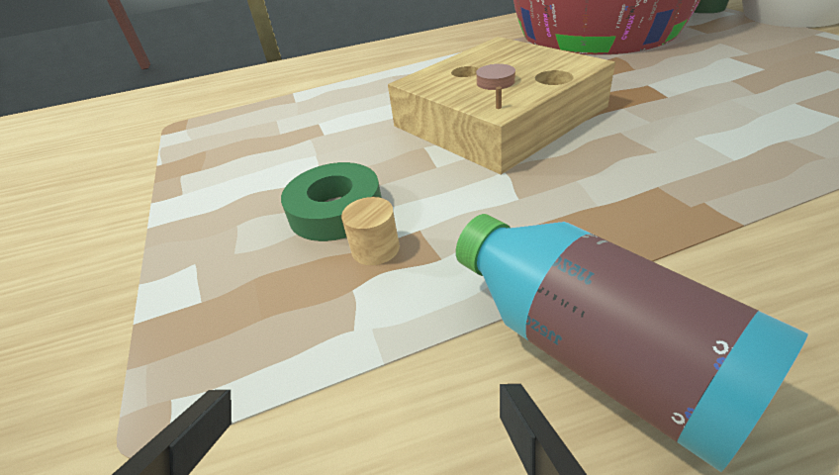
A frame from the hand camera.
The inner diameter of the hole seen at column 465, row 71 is 25 millimetres.
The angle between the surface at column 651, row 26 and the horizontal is 73 deg.
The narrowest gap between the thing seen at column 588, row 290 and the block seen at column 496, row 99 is 95 millimetres.
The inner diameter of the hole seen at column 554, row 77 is 30 millimetres.
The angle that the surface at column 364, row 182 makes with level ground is 0 deg.
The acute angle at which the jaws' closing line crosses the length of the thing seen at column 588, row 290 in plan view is 49 deg.
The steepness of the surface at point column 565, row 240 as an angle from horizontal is 1 deg.
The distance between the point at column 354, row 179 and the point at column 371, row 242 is 71 millimetres.
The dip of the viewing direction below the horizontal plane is 40 deg.
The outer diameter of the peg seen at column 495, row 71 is 31 millimetres.
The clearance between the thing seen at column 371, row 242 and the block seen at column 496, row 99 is 98 millimetres.
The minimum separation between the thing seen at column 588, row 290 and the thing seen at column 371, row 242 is 50 millimetres.
